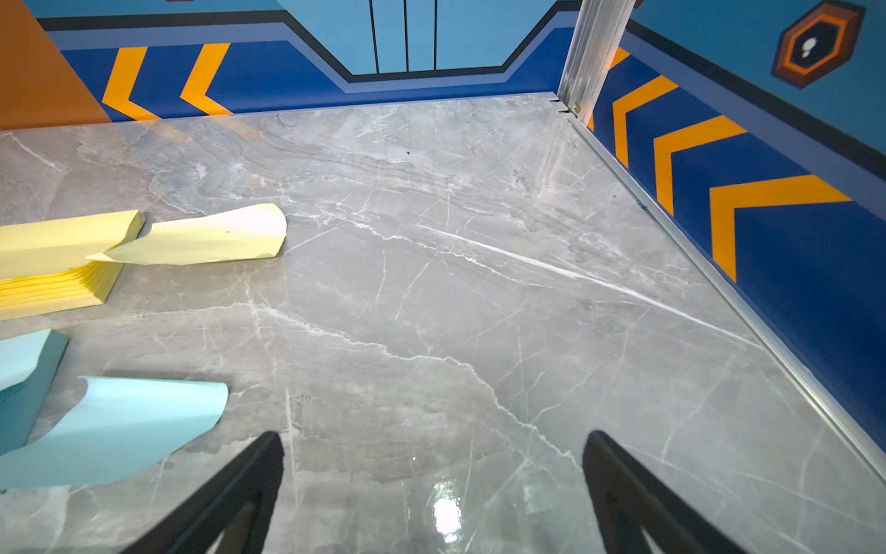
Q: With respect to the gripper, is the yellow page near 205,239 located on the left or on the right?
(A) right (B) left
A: B
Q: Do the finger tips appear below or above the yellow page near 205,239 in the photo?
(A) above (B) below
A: B
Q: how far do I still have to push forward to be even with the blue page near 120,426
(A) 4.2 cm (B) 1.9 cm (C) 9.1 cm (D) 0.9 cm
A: A
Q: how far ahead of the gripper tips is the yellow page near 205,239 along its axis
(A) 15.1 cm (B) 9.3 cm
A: A
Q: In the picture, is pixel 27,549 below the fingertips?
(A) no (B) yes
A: B
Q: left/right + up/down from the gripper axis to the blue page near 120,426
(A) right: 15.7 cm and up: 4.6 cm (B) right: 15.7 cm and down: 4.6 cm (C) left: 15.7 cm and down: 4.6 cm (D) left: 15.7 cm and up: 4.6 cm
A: C
